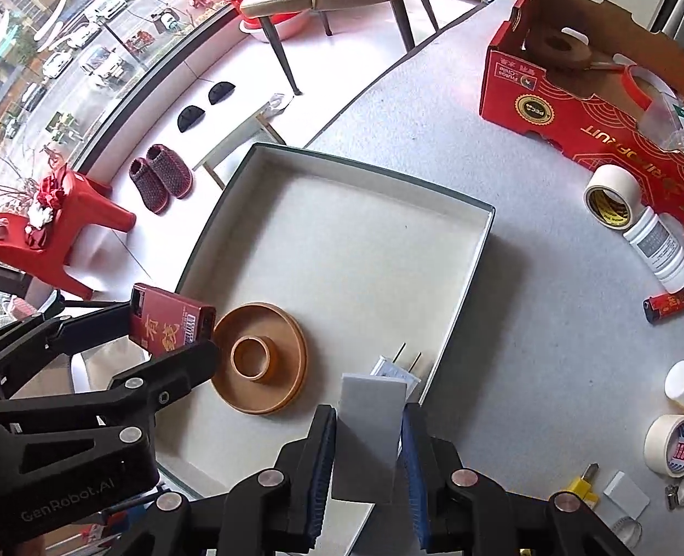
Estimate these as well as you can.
In this image, the depth of point column 343, row 514 is roughly twenty-one centimetres.
The distance from the camera to point column 484, row 109 comes out to twenty-seven centimetres.
The camera sees point column 474, row 191 at a depth of twenty-six centimetres.
In the real scene, point column 413, row 323 and point column 569, row 172 are separated by twenty-one centimetres, point to point.
The camera sees point column 122, row 184 at a depth of one hundred twenty centimetres.
From the camera's viewpoint, the farther of point column 116, row 175 and point column 413, row 323 is point column 116, row 175.
The straight-line distance between point column 343, row 514 and point column 474, row 191 is twenty-eight centimetres.
